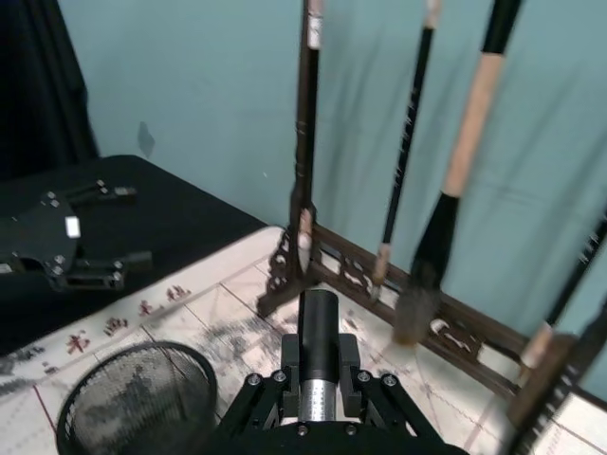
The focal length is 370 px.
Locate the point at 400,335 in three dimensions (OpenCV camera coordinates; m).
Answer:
(0.078, 0.084, 0.292)

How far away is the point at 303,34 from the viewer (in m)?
0.26

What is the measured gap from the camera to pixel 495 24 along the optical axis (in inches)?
7.13

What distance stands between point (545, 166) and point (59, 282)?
39.7 centimetres

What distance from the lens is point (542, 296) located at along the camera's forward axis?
0.34m

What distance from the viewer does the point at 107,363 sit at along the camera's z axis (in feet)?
0.79

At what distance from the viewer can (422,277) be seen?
10.20 inches

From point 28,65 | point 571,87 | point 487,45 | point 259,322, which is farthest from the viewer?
point 28,65

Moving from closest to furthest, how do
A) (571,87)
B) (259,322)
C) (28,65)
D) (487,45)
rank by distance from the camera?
(487,45), (571,87), (259,322), (28,65)

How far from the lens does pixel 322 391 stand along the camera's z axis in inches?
5.84

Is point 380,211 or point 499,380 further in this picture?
point 380,211

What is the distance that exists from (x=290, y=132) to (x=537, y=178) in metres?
0.27

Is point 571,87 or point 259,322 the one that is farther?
point 259,322

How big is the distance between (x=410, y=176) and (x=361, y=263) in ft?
0.38

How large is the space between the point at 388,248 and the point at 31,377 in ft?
1.08

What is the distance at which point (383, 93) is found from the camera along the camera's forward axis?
36.9 centimetres

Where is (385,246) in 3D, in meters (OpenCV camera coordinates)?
(0.066, 0.015, 0.292)

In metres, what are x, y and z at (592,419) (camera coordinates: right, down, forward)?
(0.245, 0.162, 0.313)

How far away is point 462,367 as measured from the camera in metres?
0.29

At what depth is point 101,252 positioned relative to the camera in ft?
1.57

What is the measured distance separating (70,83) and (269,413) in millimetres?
832

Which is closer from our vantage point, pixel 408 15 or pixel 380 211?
pixel 408 15

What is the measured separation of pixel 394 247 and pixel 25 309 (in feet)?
1.33
